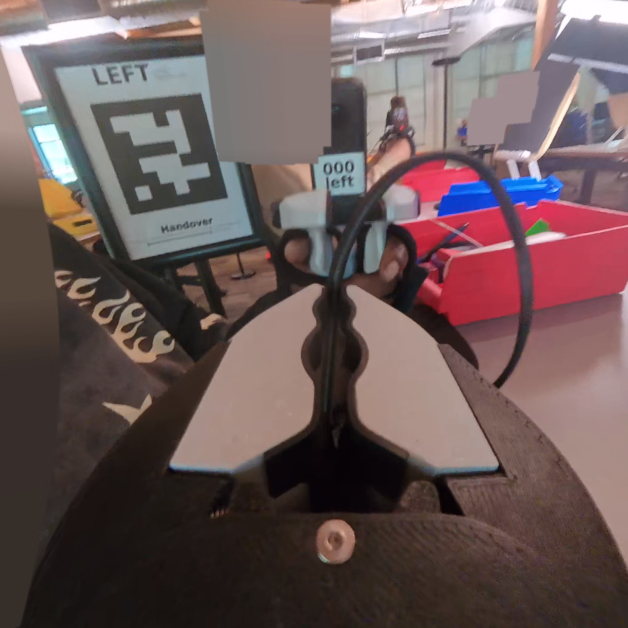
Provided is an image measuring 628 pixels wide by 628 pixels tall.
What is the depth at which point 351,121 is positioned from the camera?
0.788 feet

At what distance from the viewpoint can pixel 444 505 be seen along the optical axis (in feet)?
0.194

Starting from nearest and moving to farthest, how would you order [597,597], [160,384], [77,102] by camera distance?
1. [597,597]
2. [160,384]
3. [77,102]

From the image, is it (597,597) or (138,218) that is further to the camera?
(138,218)

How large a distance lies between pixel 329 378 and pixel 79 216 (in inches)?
101.23

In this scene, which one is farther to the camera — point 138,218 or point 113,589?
point 138,218

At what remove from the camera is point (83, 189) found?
0.517 meters

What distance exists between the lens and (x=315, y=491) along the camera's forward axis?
26.6cm

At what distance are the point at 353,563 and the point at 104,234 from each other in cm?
61.3

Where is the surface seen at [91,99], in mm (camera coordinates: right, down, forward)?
(-305, -297, 482)

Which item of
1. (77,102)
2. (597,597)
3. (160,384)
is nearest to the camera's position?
(597,597)

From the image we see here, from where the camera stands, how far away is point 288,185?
915 millimetres

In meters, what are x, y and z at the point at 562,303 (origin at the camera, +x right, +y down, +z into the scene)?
(0.351, -0.014, 0.448)

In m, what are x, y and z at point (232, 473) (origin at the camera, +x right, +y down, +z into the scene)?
(-0.015, 0.030, 0.065)

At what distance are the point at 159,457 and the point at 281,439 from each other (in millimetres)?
24

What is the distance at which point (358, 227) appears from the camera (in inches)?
5.19

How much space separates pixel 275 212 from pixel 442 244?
1.504 ft

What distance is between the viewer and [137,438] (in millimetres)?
72

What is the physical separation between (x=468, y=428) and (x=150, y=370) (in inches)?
12.23

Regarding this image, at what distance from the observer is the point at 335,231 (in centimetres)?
20.0

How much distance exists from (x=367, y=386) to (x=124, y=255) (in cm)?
58.1

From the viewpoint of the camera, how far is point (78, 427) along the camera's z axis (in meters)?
0.232

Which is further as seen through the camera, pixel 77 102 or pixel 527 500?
pixel 77 102
